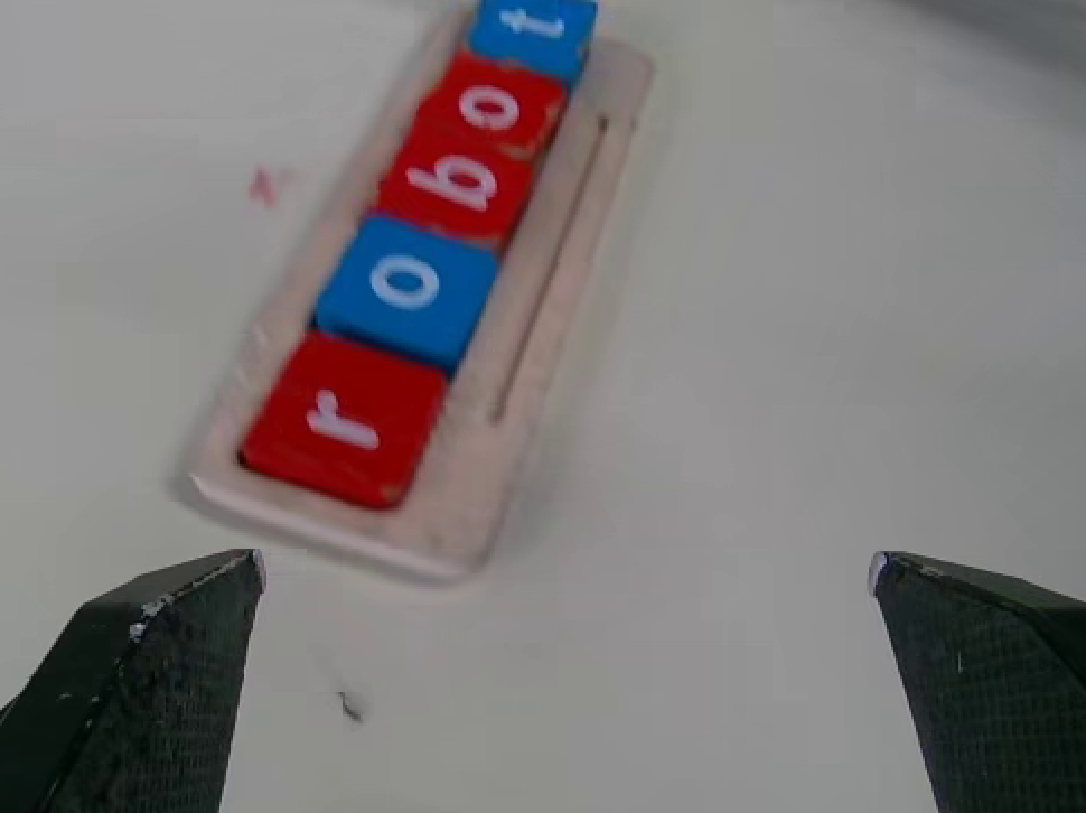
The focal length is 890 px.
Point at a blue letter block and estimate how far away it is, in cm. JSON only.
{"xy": [408, 290], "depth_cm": 18.2}
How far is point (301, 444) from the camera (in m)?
0.161
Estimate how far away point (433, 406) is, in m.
0.169
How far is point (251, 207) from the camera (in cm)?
19.5
